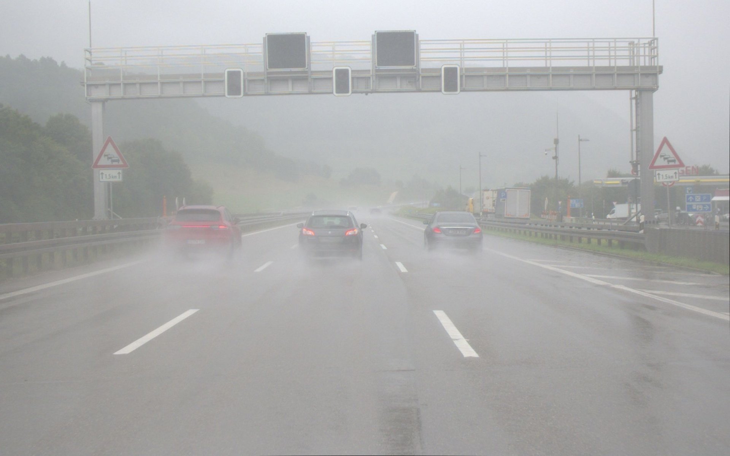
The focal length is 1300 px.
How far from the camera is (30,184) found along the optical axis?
40.5 m

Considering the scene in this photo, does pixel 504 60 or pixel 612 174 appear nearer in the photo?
pixel 612 174

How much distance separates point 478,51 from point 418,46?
81.2 inches

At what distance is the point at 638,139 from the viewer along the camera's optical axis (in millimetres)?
41430

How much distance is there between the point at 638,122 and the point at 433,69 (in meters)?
7.49

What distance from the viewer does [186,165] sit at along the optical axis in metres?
41.3

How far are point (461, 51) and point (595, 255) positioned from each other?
28.0 ft

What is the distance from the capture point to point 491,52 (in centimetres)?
4543

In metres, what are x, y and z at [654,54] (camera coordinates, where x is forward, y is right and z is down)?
(44.96, 10.07, -5.81)

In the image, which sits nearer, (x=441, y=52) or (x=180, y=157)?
(x=180, y=157)

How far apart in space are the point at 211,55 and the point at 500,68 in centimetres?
996

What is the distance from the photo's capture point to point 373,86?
148ft

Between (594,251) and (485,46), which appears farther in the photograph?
(485,46)

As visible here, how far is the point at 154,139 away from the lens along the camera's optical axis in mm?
41105

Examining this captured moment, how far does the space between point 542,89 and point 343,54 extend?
6966mm

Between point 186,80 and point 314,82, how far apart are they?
173 inches

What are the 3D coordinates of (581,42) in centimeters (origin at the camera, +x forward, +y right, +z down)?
(4473, 753, -618)

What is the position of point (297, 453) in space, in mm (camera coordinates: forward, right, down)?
(44768, -2239, 7858)

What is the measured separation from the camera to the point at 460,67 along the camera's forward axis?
44683 millimetres

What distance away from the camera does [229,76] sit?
4492cm

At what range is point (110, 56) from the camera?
134 ft
